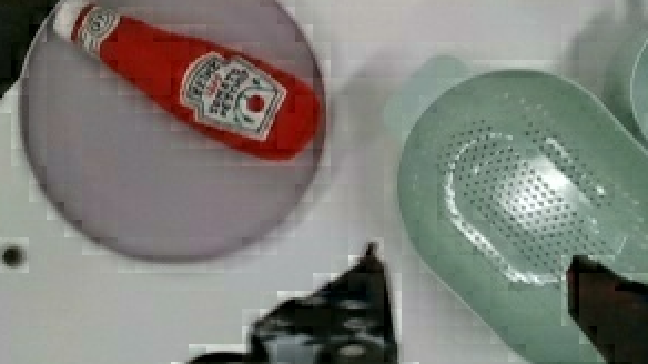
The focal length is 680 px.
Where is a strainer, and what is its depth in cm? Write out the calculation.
Pixel: (547, 234)
Edges: (460, 293), (629, 136)
Size in the image = sqrt((629 - 460)^2 + (293 - 136)^2) = 231 px
Real size: about 17.6 cm
Depth = focal length * real size / size in the image = 680 * 17.6 / 231 = 51.8 cm
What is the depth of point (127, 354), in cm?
58.2
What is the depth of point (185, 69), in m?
0.528
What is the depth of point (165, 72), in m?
0.530
